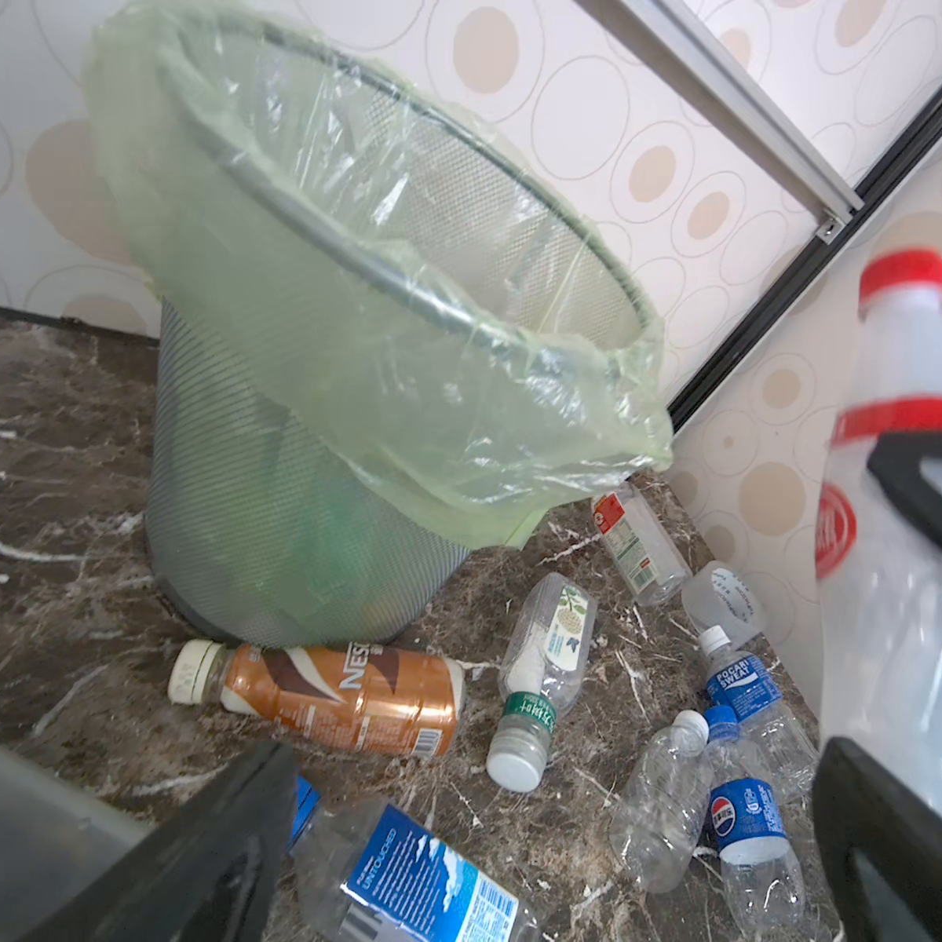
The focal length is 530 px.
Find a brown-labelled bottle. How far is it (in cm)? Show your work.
Pixel: (341, 693)
Edge pixels: (169, 678), (463, 708)
Span in the image = √((463 - 169)² + (708 - 678)²) = 296 px
Physical span ≈ 16.5 cm
Distance = focal length · physical span / span in the image = 530 · 16.5 / 296 = 29.5 cm
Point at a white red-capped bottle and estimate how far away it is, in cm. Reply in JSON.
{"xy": [904, 571], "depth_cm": 17.4}
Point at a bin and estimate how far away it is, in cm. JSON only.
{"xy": [292, 531], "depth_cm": 27.0}
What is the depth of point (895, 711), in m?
0.169
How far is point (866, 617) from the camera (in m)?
0.180
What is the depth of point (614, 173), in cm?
57.2
